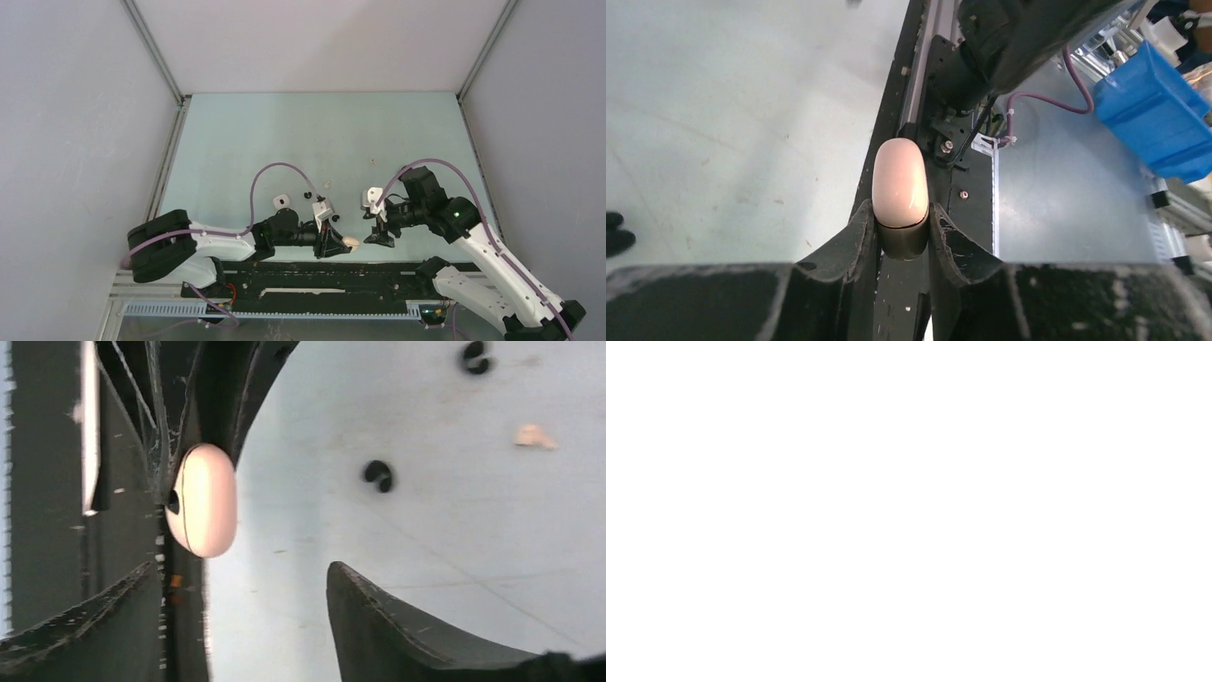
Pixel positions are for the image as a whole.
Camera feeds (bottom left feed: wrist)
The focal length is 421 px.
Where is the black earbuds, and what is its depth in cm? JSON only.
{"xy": [379, 476], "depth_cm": 31.8}
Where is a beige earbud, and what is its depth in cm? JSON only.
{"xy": [534, 436], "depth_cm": 32.1}
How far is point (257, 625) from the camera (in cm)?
32.0
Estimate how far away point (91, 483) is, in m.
0.327
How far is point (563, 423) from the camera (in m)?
0.324
